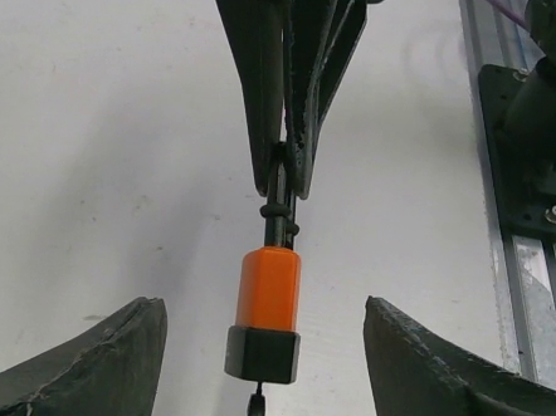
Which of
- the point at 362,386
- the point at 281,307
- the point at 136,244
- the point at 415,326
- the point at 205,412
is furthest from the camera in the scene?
the point at 136,244

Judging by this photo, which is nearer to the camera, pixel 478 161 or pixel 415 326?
pixel 415 326

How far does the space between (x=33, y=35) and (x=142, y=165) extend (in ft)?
0.593

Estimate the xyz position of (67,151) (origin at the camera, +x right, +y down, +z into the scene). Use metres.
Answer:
(-0.147, -0.039, 0.343)

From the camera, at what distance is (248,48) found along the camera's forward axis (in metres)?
0.153

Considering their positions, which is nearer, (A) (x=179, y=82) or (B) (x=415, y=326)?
(B) (x=415, y=326)

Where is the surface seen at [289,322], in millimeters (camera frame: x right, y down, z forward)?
(4, 35, 150)

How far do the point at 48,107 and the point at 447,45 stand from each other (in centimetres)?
37.0

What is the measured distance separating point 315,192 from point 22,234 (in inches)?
7.54

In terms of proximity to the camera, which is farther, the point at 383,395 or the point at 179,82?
the point at 179,82

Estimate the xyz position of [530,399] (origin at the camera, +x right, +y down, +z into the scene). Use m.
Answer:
(0.038, 0.029, 0.073)

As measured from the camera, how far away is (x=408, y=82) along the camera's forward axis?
0.449 metres

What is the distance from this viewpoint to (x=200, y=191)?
1.100 feet

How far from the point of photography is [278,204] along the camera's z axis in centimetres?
16.5

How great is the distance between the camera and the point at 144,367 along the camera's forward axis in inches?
4.83

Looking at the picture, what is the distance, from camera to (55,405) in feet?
0.239

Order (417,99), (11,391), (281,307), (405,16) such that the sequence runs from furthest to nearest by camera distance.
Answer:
(405,16), (417,99), (281,307), (11,391)

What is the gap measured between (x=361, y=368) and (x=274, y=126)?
0.162m

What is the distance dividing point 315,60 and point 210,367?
0.566 feet

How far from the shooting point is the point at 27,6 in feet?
1.474

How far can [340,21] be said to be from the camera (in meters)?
0.171

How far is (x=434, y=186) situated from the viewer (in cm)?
36.9

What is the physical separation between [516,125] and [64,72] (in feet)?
1.169
